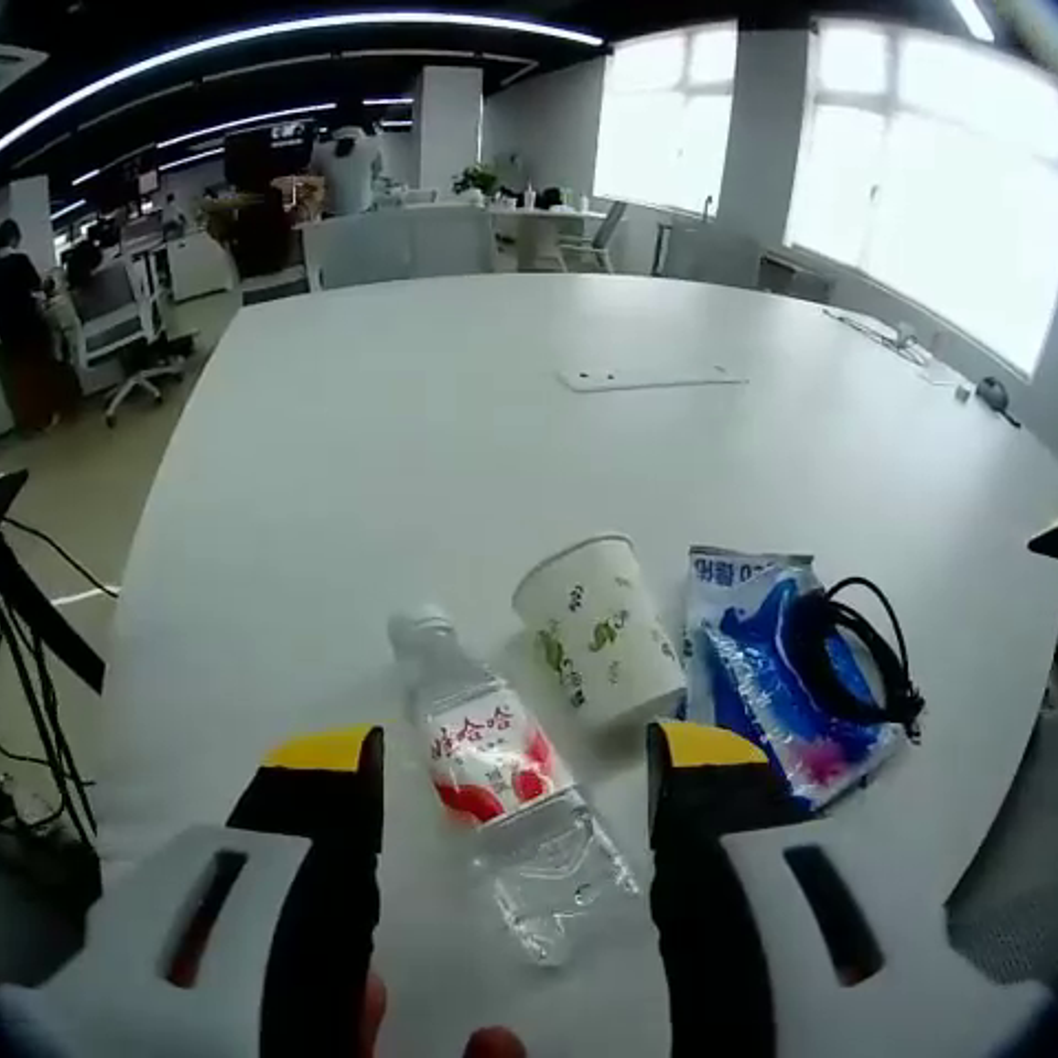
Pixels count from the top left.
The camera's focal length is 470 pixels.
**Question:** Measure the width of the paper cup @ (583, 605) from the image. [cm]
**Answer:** 5.6 cm

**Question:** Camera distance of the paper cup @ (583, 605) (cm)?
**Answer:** 20.3 cm

